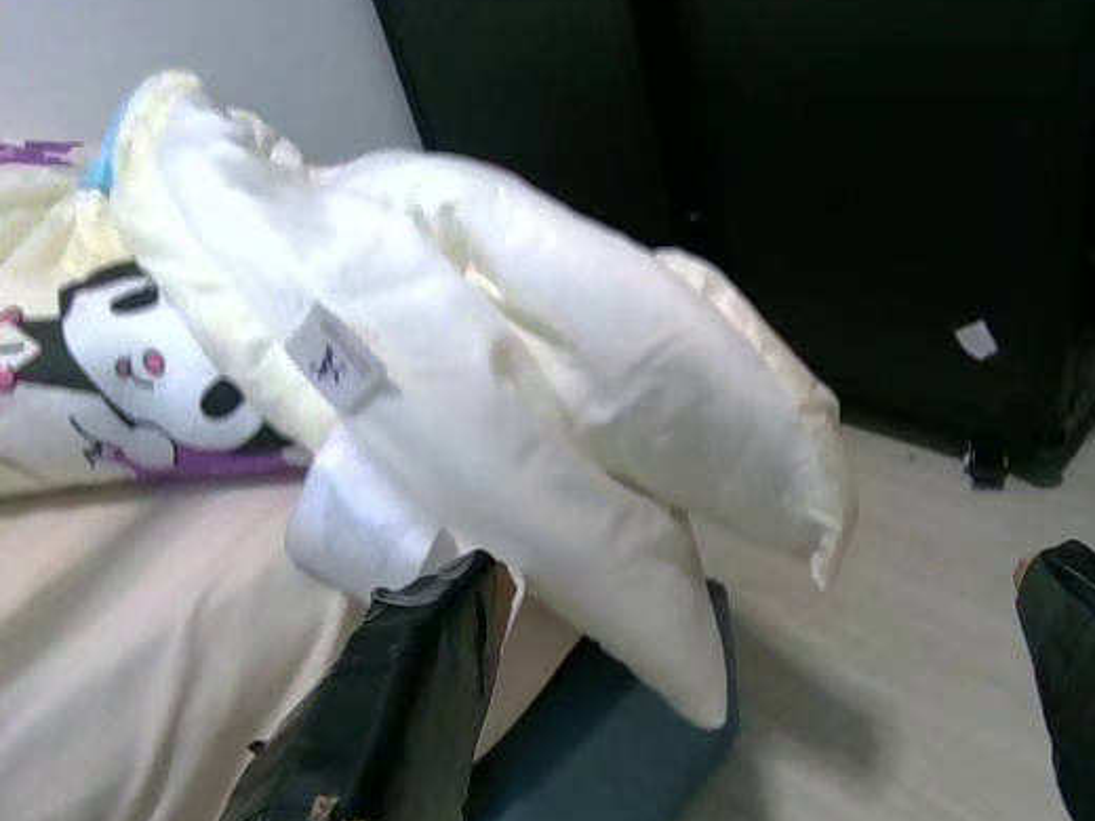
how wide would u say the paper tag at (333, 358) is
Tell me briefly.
Somewhere near 1.1 in.
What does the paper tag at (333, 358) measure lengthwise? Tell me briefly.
Probably 1.6 in.
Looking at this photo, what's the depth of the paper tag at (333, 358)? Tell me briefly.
I'd say 14.3 in.
